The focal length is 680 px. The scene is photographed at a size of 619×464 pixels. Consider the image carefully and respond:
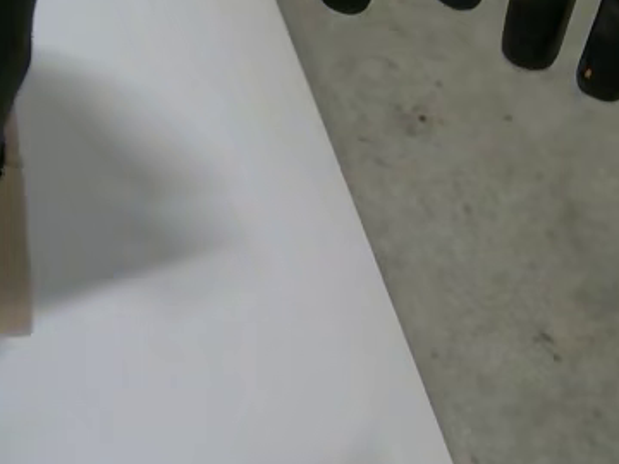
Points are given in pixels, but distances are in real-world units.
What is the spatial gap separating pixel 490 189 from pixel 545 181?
4.2 cm

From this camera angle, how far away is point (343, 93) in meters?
0.561

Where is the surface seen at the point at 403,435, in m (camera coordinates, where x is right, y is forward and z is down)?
(0.062, 0.445, 0.135)

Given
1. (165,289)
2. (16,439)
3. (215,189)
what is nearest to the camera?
(16,439)

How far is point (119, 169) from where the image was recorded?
0.232 metres

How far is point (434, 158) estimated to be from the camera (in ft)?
1.789

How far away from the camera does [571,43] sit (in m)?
0.506

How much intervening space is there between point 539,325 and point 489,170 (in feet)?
0.427

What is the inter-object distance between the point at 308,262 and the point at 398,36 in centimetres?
24.2

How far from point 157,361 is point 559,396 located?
41.9 centimetres

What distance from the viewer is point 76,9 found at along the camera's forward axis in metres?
0.245

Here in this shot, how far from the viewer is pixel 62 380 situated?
0.560 ft

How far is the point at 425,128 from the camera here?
54.5 centimetres

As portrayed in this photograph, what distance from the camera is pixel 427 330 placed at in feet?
1.843

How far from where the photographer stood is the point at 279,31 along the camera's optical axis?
0.534 meters

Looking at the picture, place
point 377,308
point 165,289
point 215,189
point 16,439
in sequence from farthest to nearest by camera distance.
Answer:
point 377,308, point 215,189, point 165,289, point 16,439

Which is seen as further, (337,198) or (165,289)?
(337,198)

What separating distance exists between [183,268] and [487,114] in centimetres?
35.3

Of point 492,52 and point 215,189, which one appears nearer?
point 215,189

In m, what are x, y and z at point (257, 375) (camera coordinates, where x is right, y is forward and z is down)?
(-0.021, 0.272, 0.058)

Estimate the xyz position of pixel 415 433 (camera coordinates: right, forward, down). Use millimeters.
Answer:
(75, 478, 144)

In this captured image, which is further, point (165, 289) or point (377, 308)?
point (377, 308)

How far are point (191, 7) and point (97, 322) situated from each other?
8.71 inches
